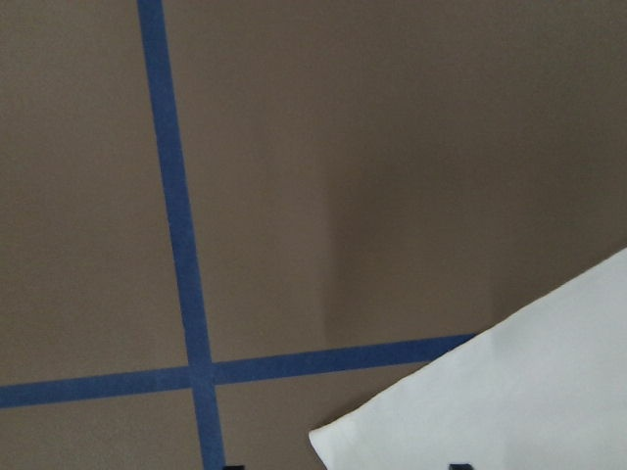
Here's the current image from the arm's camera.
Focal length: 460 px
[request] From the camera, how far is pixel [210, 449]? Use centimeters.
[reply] 20.1 centimeters.
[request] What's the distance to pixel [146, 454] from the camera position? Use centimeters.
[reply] 20.1 centimeters.
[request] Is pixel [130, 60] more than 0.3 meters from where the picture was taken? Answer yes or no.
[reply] No.
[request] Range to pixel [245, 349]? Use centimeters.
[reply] 19.7 centimeters.
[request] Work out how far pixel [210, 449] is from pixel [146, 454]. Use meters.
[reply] 0.028 meters.
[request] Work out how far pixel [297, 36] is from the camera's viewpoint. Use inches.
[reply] 7.3 inches.
